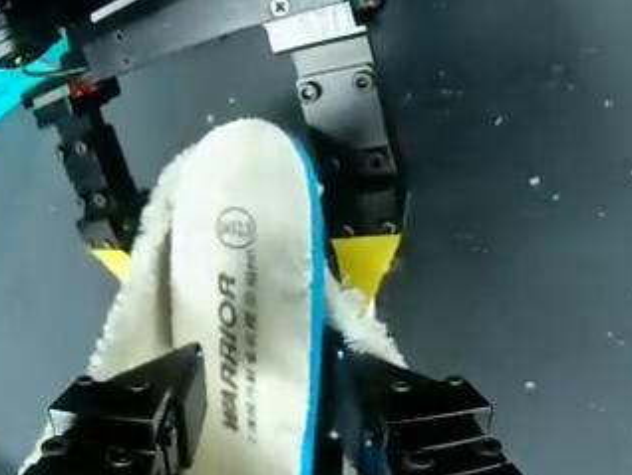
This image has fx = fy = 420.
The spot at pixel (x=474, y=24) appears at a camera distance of 152 millimeters.
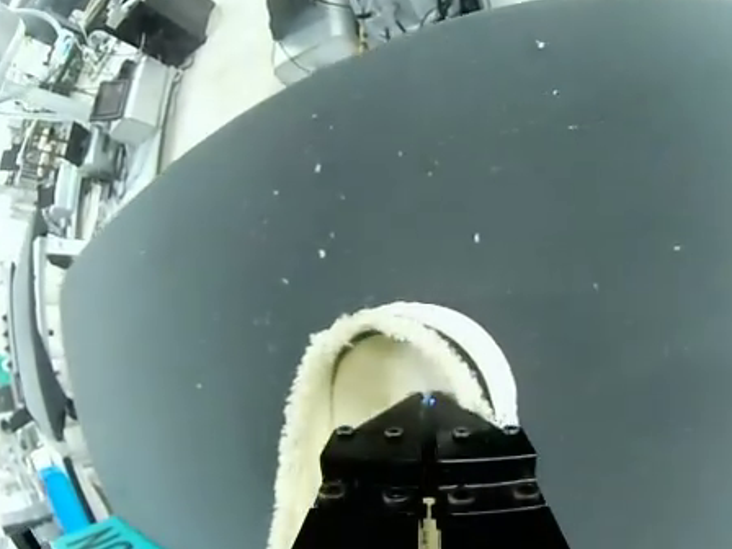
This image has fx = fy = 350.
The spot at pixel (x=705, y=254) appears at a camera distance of 91 millimeters.
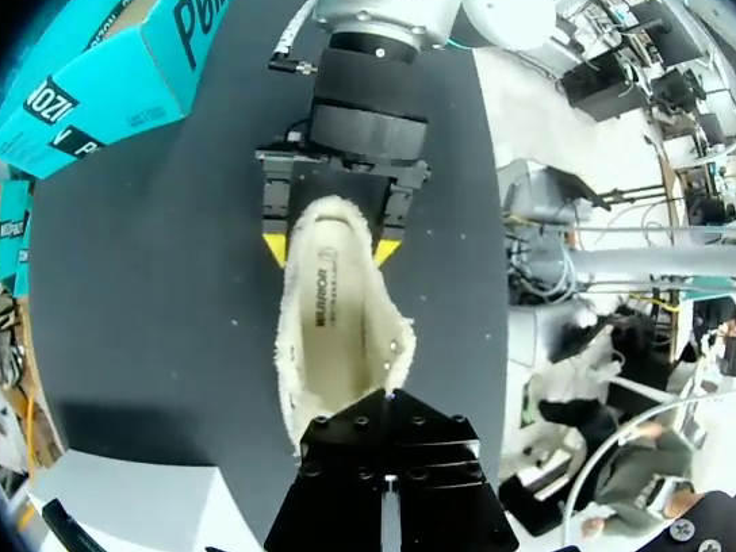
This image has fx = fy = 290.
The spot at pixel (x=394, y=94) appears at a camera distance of 128 millimeters.
